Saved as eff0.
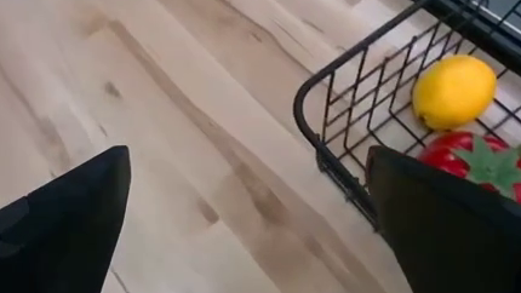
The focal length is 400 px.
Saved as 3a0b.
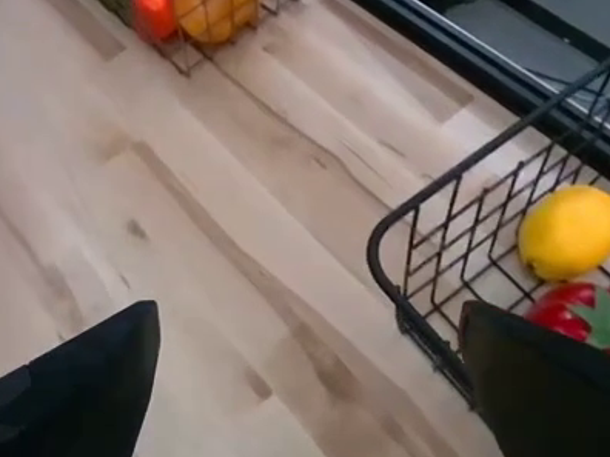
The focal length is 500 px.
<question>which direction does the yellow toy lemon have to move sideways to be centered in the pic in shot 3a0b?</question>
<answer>left</answer>
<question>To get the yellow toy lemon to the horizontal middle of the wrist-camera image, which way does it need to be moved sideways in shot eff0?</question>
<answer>left</answer>
